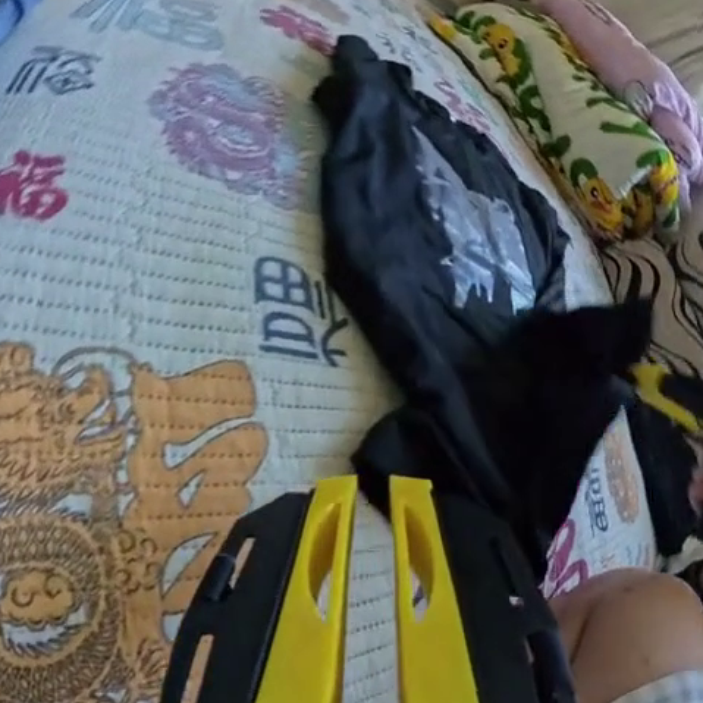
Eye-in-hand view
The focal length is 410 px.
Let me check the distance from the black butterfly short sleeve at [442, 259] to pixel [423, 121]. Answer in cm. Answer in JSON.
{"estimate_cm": 26.3}
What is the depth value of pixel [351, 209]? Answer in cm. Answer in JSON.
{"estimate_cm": 30.2}
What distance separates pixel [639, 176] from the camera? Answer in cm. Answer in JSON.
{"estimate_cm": 91.7}
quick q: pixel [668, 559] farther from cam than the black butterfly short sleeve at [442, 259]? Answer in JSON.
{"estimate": true}
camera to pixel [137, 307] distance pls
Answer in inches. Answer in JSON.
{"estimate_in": 7.6}
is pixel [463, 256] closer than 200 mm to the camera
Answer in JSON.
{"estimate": false}
